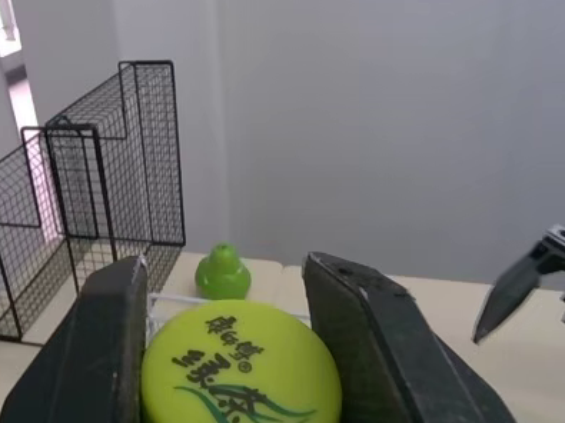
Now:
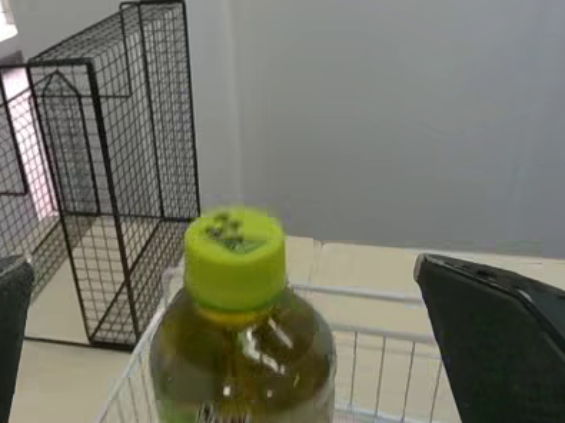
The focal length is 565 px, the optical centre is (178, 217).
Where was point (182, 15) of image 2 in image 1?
[170, 74]
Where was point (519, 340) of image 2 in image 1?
on the gripper
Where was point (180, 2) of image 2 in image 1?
[169, 63]
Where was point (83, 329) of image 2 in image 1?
hidden
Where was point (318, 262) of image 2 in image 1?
[282, 282]
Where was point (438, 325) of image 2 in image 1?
on the gripper
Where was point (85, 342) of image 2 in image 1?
hidden
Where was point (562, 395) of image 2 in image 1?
on the gripper
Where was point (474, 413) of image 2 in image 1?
on the gripper
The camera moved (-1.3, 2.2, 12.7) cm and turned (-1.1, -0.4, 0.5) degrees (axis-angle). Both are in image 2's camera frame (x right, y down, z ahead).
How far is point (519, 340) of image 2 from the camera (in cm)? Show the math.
Same point in image 1: it moves with the camera, so can't triangulate
Depth: about 7.3 cm
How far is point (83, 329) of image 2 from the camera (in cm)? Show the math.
Same point in image 1: hidden, so can't triangulate
Depth: about 60.6 cm
